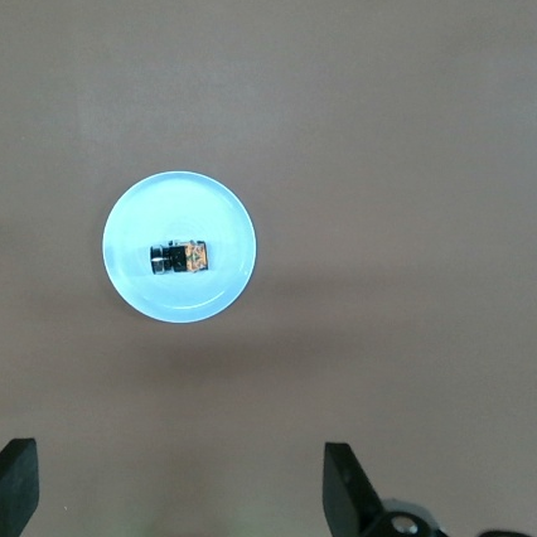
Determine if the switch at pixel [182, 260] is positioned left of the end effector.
yes

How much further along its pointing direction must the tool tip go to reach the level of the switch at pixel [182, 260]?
Close to 42.6cm.

